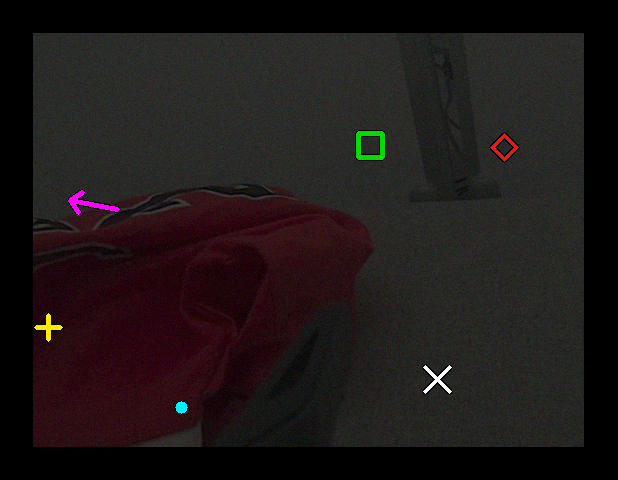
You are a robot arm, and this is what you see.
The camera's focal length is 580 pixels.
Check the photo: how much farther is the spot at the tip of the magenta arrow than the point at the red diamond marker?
22.4 cm
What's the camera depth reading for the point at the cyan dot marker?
19.6 cm
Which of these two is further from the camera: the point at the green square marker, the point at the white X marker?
the point at the green square marker
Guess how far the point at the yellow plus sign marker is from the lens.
21.3 cm
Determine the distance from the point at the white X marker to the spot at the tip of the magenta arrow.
76.9 cm
